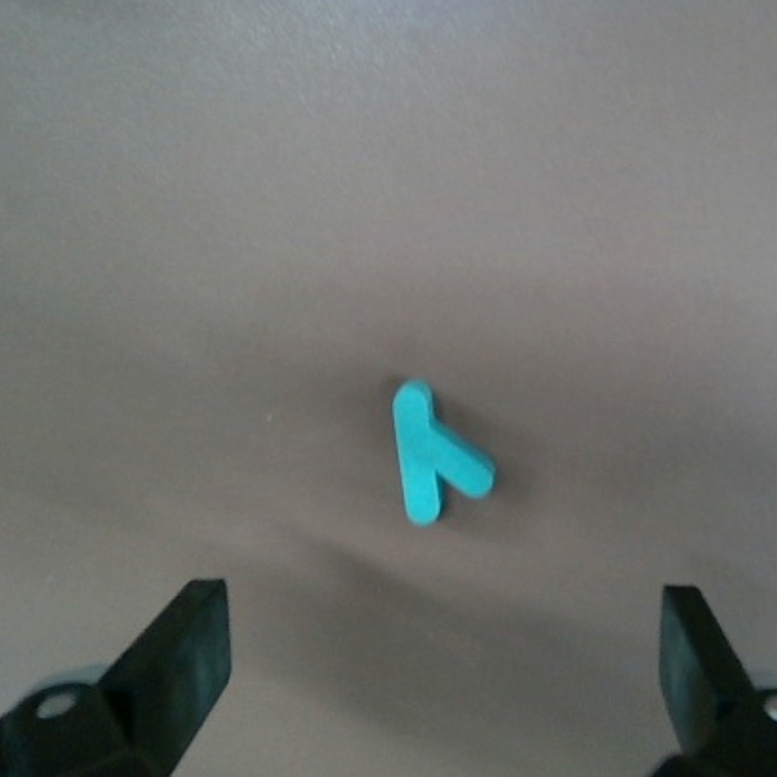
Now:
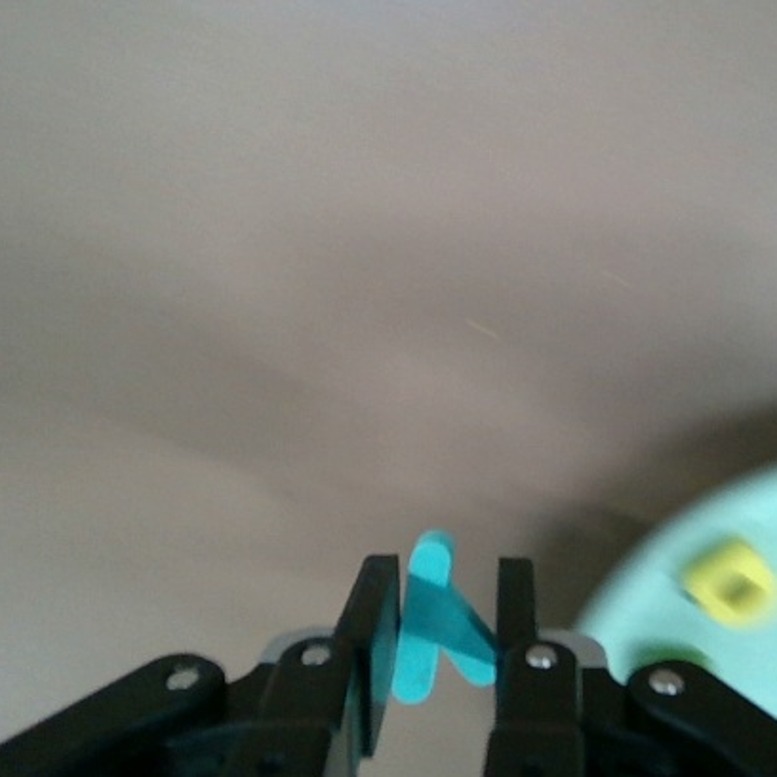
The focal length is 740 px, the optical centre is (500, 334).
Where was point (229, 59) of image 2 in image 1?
[650, 245]
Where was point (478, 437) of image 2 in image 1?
out of view
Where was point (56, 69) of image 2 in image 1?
[464, 248]
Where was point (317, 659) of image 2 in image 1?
on the gripper
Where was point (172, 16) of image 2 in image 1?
[597, 199]
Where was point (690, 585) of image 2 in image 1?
out of view
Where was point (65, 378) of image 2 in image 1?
[412, 569]
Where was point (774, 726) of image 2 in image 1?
on the gripper
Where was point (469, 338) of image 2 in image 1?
out of view
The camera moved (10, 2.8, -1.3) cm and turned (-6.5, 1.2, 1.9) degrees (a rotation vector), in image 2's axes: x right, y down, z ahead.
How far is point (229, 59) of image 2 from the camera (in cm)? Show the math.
In image 1: (650, 245)
Lens distortion: small
Corrected for the turn = (650, 245) rotated by (6.5, -1.2, -1.9) degrees = (632, 154)
Parallax in x = 632 - 229 = 403 px
Pixels from centre = 632 - 500 = 132 px
Depth = (focal length * move right - pixels from centre * move ahead) / parallax = (740 * 10 - 132 * (-1.3)) / 403 = (7400 - (-171.6)) / 403 = 7571.6 / 403 = 18.8 cm
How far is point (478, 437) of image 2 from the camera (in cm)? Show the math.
In image 1: out of view, so can't triangulate
Depth by eye: about 22.0 cm
